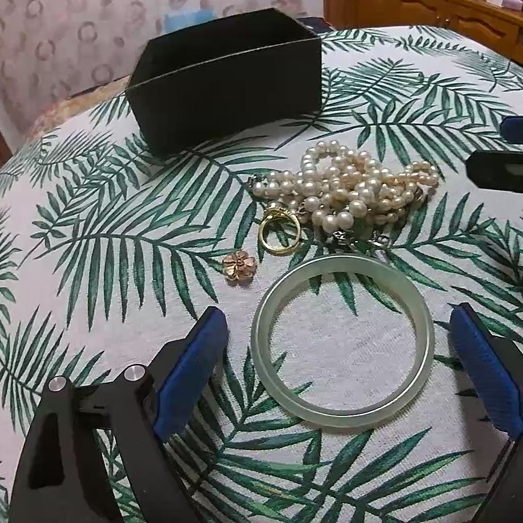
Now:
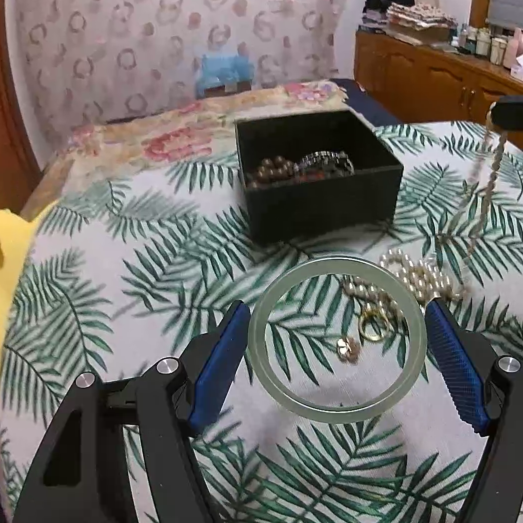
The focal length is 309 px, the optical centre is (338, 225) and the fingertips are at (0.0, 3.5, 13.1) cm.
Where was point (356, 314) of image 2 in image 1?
[257, 221]
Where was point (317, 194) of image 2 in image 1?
[209, 83]
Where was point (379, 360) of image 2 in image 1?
[282, 280]
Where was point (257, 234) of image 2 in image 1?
[153, 145]
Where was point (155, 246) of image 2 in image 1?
[64, 183]
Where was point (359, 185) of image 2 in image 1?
[261, 66]
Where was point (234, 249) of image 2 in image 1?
[134, 167]
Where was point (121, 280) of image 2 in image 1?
[31, 225]
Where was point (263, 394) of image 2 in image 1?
[132, 333]
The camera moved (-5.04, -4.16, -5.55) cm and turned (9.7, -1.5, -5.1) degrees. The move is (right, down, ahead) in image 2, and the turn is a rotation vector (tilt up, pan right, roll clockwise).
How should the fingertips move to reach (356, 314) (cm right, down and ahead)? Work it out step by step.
In image 1: (257, 221)
Lens distortion: small
Without the rotation = (257, 221) rotated by (-9.7, 1.5, 5.1) degrees = (263, 267)
Parallax in x = 263 − 356 = -93 px
Pixels from centre = 263 − 338 = -75 px
Depth = (focal length × move right − pixels from centre × move ahead) ÷ parallax = (309 × (-5.04) − (-75) × (-5.55)) ÷ (-93) = (-1557.36 − 416.25) ÷ (-93) = -1973.61 ÷ (-93) = 21.2 cm
Right of the camera ≈ 1.3 cm
Down from the camera ≈ 6.4 cm
Offset = (right, down, depth) − fingertips = (1.3, 6.4, 21.2) − (0.0, 3.5, 13.1) = (1.3, 2.9, 8.1) cm
Between the fingers? no
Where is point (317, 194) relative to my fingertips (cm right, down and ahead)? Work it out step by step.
In image 1: (209, 83)
Lens distortion: too large to triangulate
Depth ≈ 23.2 cm
Right of the camera = (x − centre x) × depth ÷ focal length = (317 − 338) × 23.2 ÷ 309 = -1.6 cm
Down from the camera = (y − centre y) × depth ÷ focal length = (194 − 225) × 23.2 ÷ 309 = -2.3 cm
Offset = (right, down, depth) − fingertips = (-1.6, -2.3, 23.2) − (0.0, 3.5, 13.1) = (-1.6, -5.8, 10.1) cm
Between the fingers? no
